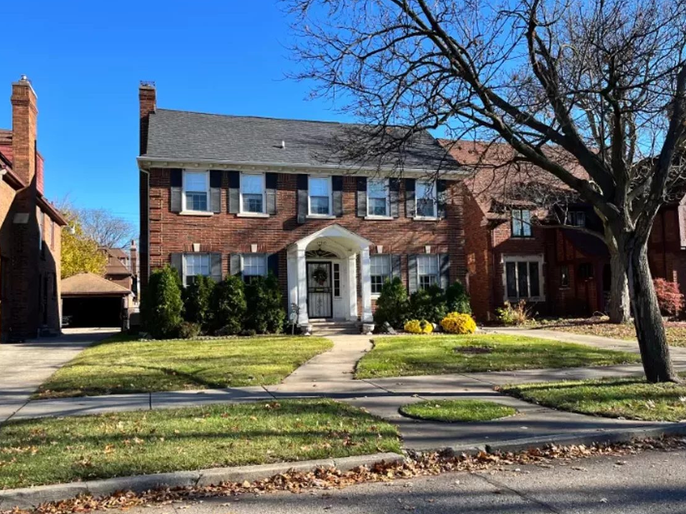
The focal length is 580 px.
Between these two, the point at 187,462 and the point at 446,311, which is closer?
the point at 187,462

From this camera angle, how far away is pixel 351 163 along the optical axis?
20069mm

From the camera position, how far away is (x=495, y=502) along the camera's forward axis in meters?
4.65

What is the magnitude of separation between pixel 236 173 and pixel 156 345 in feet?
24.4

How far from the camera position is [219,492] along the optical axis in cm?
498

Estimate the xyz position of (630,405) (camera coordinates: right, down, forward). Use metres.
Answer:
(3.81, 1.97, 7.66)

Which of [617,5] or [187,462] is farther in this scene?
[617,5]

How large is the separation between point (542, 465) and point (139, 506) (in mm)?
3782

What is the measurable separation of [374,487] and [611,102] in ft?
22.2

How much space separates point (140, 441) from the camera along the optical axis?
6094mm

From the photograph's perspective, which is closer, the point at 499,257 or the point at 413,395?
the point at 413,395

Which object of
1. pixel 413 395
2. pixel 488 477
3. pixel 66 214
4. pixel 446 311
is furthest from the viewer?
pixel 66 214

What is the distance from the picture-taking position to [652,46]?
30.3 feet

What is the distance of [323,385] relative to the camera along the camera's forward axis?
9917mm

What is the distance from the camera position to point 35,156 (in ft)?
78.5

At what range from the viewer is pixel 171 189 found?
66.2 feet

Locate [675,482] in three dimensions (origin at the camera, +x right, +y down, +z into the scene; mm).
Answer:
(2943, 2002, 5110)

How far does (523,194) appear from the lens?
23831 mm

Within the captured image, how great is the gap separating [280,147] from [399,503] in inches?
746

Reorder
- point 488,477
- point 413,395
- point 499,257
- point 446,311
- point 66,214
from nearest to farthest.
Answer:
point 488,477 < point 413,395 < point 446,311 < point 499,257 < point 66,214

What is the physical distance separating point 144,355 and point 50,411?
621 cm

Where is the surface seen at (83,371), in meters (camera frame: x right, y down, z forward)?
(-5.20, 2.29, 11.48)

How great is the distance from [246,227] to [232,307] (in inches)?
130
